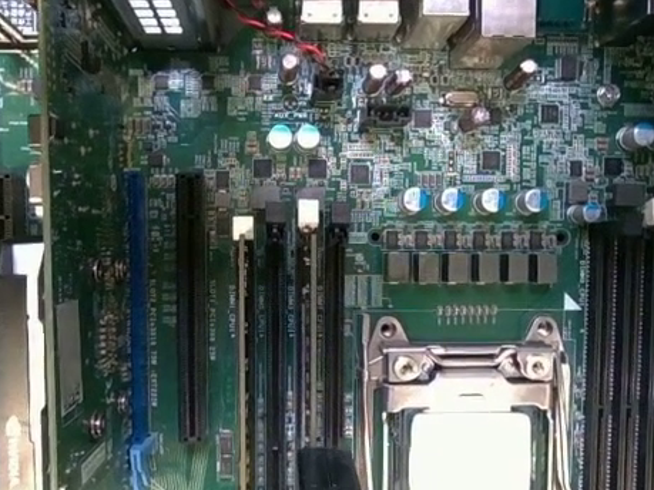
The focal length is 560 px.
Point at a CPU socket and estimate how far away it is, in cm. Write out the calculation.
Position in the image: (469, 430)
Edges: (358, 428), (569, 428)
Size in the image = 569 - 358 = 211 px
Physical size ≈ 7.5 cm
Depth = focal length · physical size / size in the image = 560 · 7.5 / 211 = 19.9 cm
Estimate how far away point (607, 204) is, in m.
0.197
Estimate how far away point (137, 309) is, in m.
0.191
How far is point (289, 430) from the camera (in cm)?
19.4
